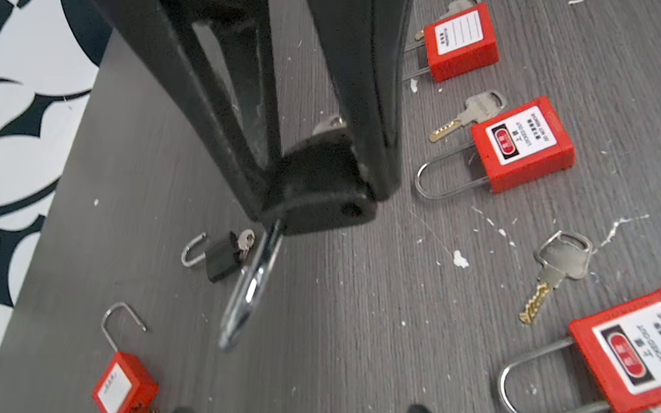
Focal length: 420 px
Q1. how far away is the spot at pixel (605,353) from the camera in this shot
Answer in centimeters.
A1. 19.7 cm

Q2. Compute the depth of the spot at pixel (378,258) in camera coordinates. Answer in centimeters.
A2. 28.5 cm

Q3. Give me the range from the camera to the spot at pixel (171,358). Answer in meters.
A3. 0.332 m

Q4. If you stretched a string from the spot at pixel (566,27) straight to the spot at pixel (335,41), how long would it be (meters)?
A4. 0.271 m

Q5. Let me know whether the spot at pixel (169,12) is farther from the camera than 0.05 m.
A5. Yes

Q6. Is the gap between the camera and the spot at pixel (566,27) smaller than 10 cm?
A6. No

